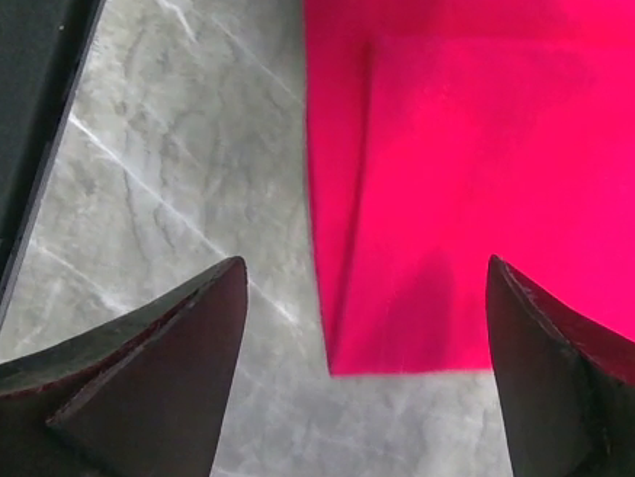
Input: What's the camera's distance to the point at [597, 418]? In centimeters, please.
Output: I'd say 6.8 centimeters.
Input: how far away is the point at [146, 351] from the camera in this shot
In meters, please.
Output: I'd say 0.094 meters.
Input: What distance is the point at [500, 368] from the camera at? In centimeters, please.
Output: Around 12.6 centimeters.
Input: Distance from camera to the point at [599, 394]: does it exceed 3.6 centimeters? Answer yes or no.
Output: yes
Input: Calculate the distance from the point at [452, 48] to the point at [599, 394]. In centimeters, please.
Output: Estimated: 11.9 centimeters.
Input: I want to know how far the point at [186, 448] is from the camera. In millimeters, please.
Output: I'd say 113 millimeters.
